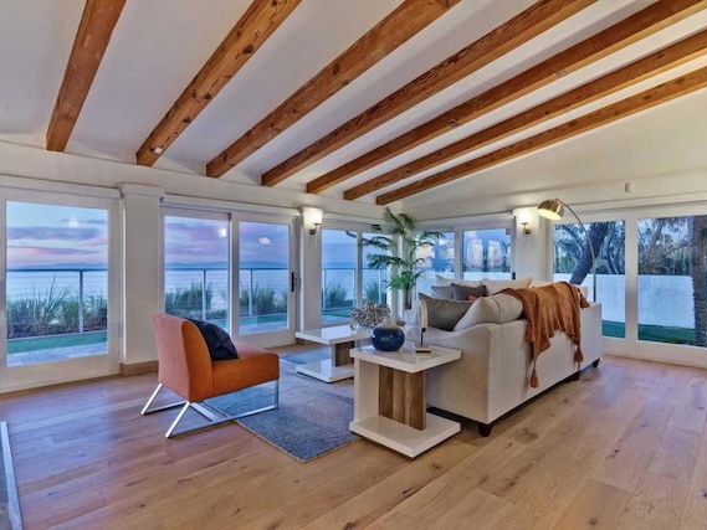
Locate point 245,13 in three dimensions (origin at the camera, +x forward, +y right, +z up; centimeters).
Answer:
(250, -66, 155)

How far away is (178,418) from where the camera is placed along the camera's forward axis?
107 inches

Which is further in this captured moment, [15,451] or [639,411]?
[639,411]

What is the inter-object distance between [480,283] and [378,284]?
2.65 metres

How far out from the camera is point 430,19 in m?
2.44

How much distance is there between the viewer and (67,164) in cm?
392

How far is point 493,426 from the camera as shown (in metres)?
2.89

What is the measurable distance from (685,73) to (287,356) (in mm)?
4882

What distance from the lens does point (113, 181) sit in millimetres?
4195

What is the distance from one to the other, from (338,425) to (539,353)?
5.31 ft

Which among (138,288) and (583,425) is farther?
(138,288)

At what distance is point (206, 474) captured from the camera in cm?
228

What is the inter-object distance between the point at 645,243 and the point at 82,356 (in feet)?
20.9

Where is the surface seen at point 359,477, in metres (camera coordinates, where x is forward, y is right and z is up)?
(2.24, 0.03, -1.17)

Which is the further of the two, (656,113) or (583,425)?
(656,113)

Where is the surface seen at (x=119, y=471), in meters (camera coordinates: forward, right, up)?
(2.32, -1.32, -1.17)

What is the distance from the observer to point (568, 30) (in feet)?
9.41

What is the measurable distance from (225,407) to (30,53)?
286 cm

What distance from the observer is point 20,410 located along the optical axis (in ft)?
10.6

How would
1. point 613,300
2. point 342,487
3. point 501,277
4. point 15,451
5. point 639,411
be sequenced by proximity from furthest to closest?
1. point 501,277
2. point 613,300
3. point 639,411
4. point 15,451
5. point 342,487

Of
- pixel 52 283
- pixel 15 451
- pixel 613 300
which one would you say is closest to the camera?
pixel 15 451

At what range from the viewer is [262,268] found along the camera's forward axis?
18.2 ft

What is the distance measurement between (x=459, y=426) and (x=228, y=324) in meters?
3.36
